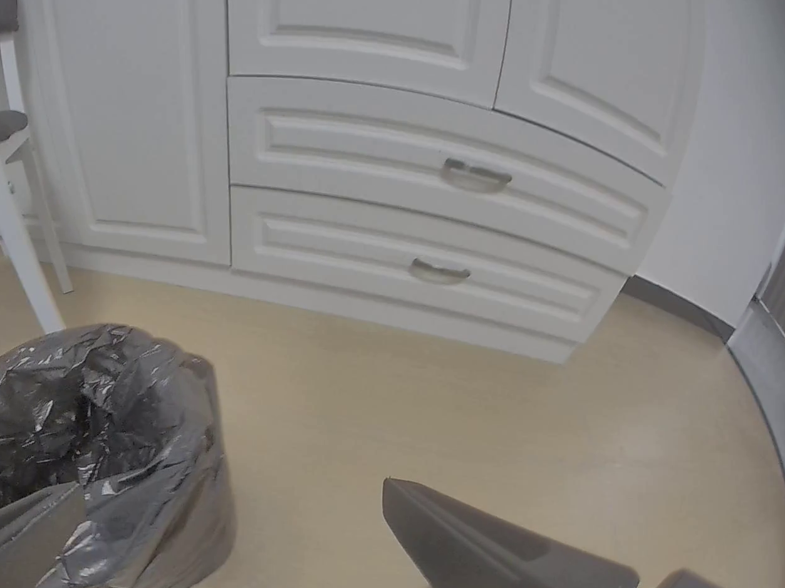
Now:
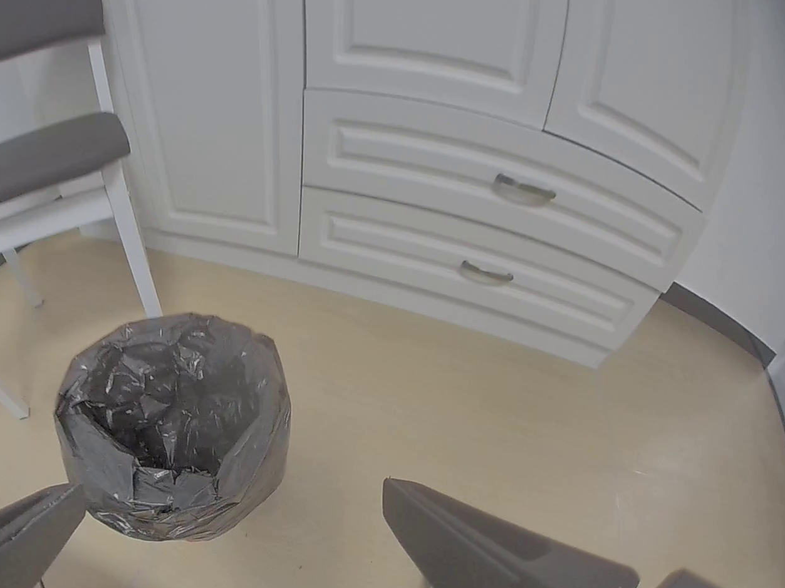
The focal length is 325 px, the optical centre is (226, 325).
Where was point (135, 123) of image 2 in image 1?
[49, 124]
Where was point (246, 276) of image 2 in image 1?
[177, 292]
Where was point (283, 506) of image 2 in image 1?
[226, 561]
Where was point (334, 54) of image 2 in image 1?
[259, 37]
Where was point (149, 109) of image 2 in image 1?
[65, 110]
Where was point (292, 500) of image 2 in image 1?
[237, 551]
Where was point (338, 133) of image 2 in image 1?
[268, 123]
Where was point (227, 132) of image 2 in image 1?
[147, 130]
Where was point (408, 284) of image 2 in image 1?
[354, 290]
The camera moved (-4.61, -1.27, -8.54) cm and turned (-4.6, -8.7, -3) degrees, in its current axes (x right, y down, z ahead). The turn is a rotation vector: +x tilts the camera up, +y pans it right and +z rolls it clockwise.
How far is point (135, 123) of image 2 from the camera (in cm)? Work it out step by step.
In image 1: (49, 124)
Lens distortion: too large to triangulate
Estimated depth ≈ 66.8 cm
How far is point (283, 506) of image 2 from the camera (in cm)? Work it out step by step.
In image 1: (226, 561)
Lens distortion: too large to triangulate
Estimated depth ≈ 45.4 cm
